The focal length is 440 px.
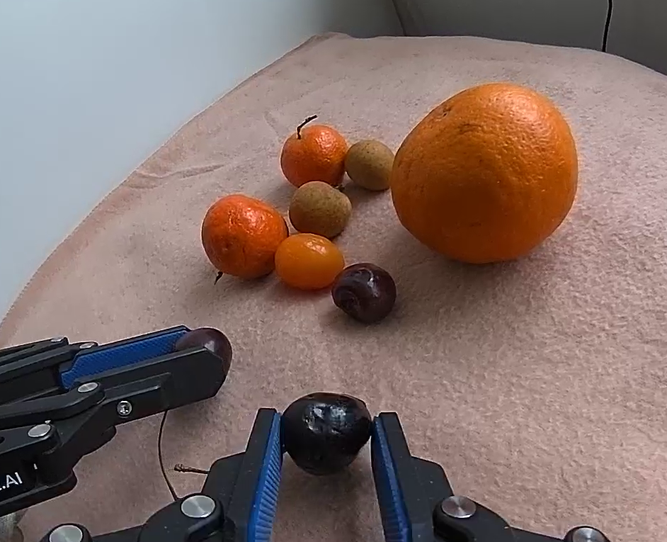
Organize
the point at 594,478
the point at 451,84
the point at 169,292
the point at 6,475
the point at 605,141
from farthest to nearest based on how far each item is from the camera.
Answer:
the point at 451,84 > the point at 169,292 > the point at 605,141 > the point at 594,478 > the point at 6,475

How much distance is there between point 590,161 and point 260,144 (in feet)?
0.688

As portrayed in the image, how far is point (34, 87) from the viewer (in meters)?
0.246

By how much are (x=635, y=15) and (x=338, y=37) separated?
0.956 feet

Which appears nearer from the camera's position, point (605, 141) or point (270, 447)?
point (270, 447)

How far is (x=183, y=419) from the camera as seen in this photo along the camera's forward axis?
16.2 centimetres

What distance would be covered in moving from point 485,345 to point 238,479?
9.3cm

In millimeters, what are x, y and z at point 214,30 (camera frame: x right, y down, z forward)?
(-103, -217, 337)

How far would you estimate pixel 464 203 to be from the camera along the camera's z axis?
132mm

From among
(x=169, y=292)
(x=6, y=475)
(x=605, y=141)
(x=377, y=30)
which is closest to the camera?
(x=6, y=475)

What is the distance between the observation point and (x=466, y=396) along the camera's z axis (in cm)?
13.0

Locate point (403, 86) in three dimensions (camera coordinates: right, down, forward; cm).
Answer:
(4.7, -12.6, 27.6)

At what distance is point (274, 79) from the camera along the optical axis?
0.367m

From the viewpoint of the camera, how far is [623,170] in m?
0.165

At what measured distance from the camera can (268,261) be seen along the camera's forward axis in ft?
0.628

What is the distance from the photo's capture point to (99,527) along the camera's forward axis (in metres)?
0.139

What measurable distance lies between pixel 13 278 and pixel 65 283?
0.058 meters

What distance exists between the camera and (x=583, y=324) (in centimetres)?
13.0

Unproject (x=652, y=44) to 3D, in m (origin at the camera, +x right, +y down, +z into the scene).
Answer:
(0.292, -0.217, 0.281)

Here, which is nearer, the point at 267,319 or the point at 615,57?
the point at 267,319

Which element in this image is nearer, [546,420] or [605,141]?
[546,420]

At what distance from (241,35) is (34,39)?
18.8 cm

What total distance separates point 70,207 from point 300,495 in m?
0.292
